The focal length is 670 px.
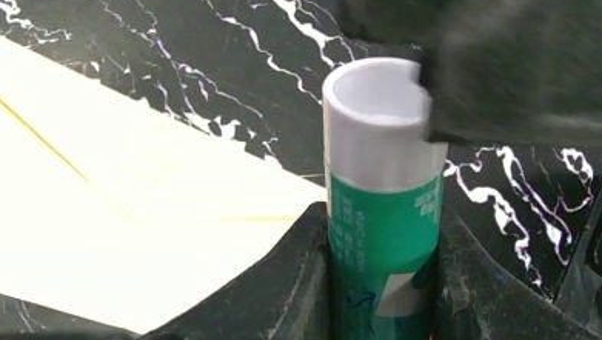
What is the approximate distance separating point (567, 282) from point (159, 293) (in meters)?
0.334

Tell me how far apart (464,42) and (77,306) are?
299 millimetres

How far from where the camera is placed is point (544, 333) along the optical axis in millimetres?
75

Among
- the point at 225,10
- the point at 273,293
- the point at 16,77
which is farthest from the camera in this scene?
the point at 225,10

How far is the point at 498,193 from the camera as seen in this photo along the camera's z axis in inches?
19.58

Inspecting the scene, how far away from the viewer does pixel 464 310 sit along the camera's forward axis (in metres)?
0.086

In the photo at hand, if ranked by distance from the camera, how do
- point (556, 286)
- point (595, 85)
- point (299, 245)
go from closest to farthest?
point (595, 85), point (299, 245), point (556, 286)

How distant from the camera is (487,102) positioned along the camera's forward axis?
70 mm

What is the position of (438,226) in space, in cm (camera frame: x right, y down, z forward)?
(2.3, 1.0, 11.0)

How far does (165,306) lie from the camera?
0.353 meters

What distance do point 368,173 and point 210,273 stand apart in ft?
0.919

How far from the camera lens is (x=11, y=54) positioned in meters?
0.334

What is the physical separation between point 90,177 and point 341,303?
0.825ft

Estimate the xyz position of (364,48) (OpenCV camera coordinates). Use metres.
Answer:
(0.045, -0.084, 0.454)

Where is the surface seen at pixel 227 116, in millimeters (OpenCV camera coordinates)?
(-41, -31, 392)

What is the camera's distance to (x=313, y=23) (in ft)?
1.427

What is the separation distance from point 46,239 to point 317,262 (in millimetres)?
252

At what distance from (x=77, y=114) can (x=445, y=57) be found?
30.3 centimetres

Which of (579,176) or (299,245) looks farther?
(579,176)

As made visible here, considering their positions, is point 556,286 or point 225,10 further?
point 556,286

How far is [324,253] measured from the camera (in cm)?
11.4

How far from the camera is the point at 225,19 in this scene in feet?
1.321

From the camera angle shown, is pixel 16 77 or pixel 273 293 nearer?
pixel 273 293
